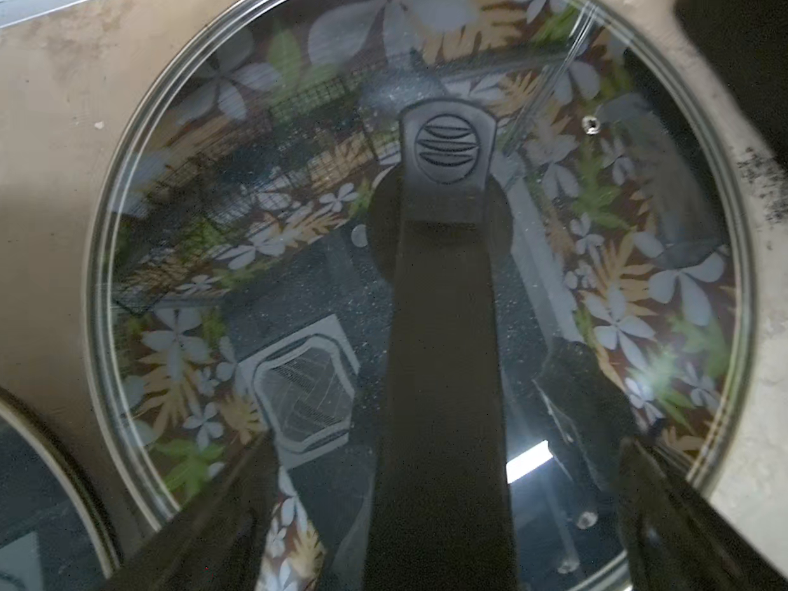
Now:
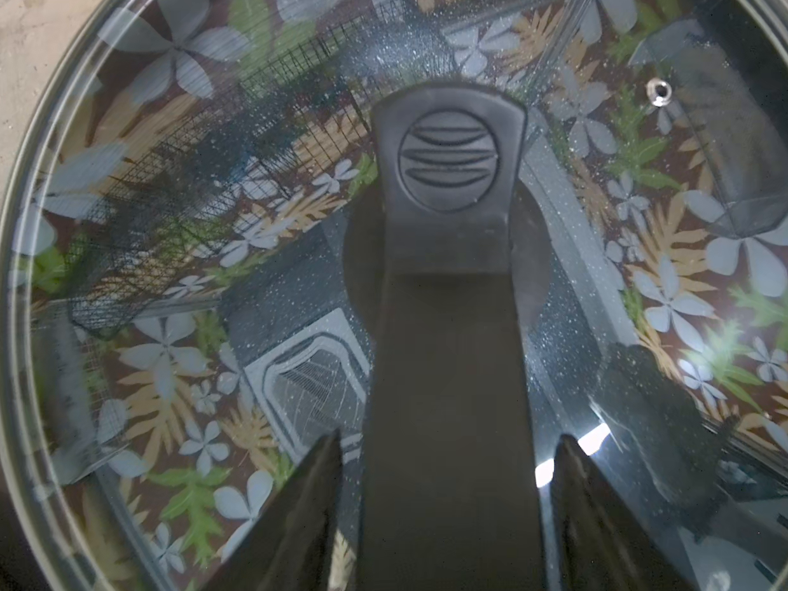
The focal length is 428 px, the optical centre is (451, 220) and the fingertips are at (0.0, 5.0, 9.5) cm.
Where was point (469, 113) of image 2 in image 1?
[461, 118]
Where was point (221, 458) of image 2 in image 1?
[216, 436]
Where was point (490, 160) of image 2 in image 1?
[473, 150]
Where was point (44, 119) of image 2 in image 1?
[145, 112]
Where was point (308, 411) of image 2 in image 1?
[292, 402]
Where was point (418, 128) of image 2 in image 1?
[428, 125]
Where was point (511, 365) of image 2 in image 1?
[482, 282]
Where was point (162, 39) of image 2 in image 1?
[211, 69]
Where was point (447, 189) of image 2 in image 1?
[445, 167]
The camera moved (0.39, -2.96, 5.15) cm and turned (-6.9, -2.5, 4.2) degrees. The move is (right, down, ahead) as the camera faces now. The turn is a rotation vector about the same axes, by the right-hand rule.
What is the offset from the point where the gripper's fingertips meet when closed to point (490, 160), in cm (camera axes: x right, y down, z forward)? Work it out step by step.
Match in image 1: (473, 150)
Lens distortion: small
With the camera's turn undone = (473, 150) rotated by (6.9, 2.5, -4.2) degrees = (485, 93)
Shift in y = 93 - 160 = -67 px
Pixels from centre = 93 - 220 = -127 px
Depth = (focal length · move down - pixels from centre · move ahead) / shift = (428 · (-2.96) - (-127) · 5.15) / (-67) = (-1266.88 - (-654.05)) / (-67) = -612.83 / (-67) = 9.1 cm
Right of the camera = (x - centre x) · depth / focal length = (490 - 451) · 9.1 / 428 = 0.8 cm
Down from the camera = (y - centre y) · depth / focal length = (160 - 220) · 9.1 / 428 = -1.3 cm
From the fingertips = (right, down, depth) - fingertips = (0.8, -1.3, 9.1) - (0.0, 5.0, 9.5) = (0.8, -6.3, -0.4) cm
Between the fingers? no
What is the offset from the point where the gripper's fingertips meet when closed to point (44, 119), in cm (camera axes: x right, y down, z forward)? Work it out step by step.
Match in image 1: (145, 112)
Lens distortion: small
With the camera's turn undone = (145, 112) rotated by (6.9, 2.5, -4.2) degrees = (154, 82)
Shift in x = 154 - 44 = 110 px
Pixels from centre = 154 - 451 = -297 px
Depth = (focal length · move right - pixels from centre · move ahead) / shift = (428 · 0.39 - (-297) · 5.15) / 110 = (166.92 - (-1529.55)) / 110 = 1696.47 / 110 = 15.4 cm
Right of the camera ≈ -14.6 cm
Down from the camera ≈ -3.4 cm
From the fingertips = (right, down, depth) - fingertips = (-14.6, -3.4, 15.4) - (0.0, 5.0, 9.5) = (-14.6, -8.4, 5.9) cm
Between the fingers? no
